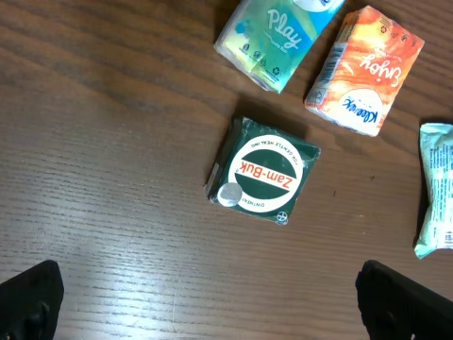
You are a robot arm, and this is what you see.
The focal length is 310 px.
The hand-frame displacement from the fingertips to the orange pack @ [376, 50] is 11.3 centimetres right, 5.5 centimetres up and 14.6 centimetres forward.
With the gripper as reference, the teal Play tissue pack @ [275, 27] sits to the right.
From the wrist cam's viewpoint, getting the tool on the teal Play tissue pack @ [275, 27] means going up.
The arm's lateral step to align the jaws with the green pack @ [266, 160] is 4.1 centimetres right.
